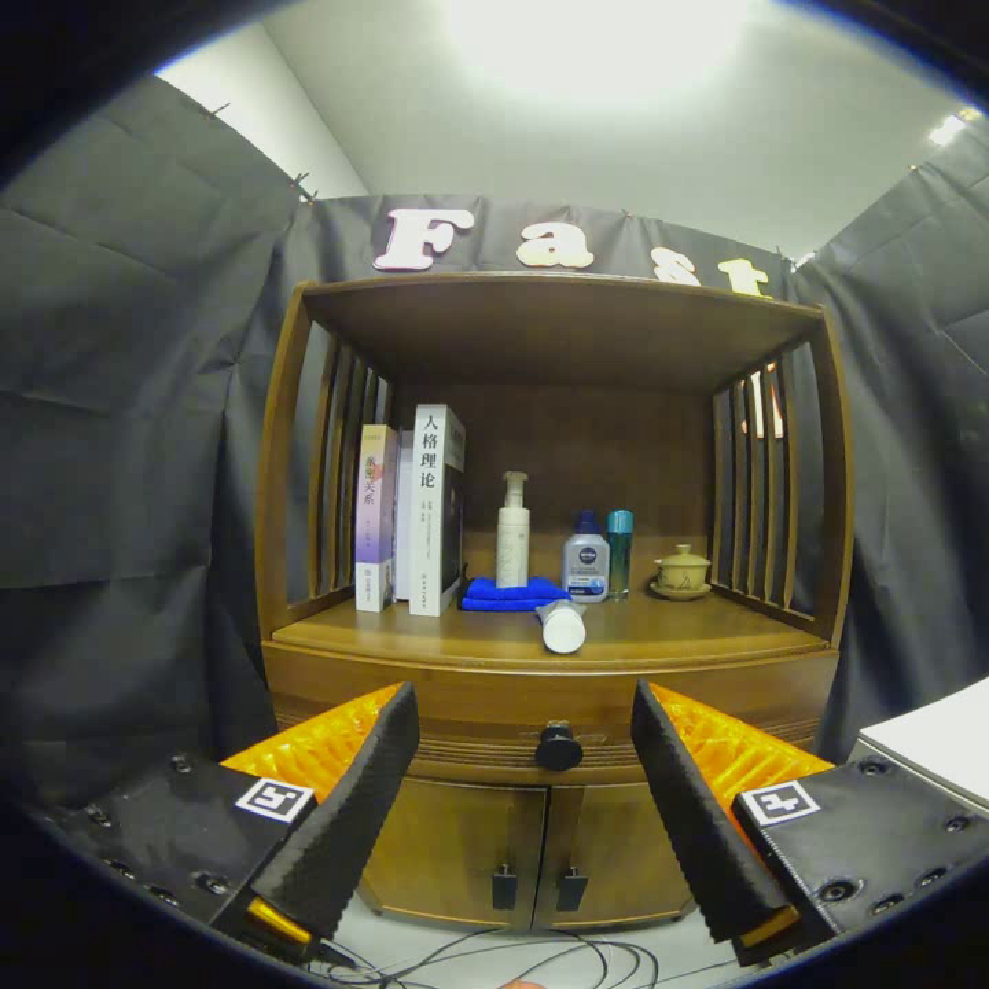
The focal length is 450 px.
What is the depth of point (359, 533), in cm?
48.6
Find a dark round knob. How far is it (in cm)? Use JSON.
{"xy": [561, 750], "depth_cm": 30.5}
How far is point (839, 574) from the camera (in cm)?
36.6
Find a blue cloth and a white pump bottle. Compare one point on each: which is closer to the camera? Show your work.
Blue cloth: at (488, 599), depth: about 53.0 cm
White pump bottle: at (511, 517), depth: about 60.0 cm
Compare the depths: 53.0 < 60.0
Closer: blue cloth
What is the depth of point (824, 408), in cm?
40.1
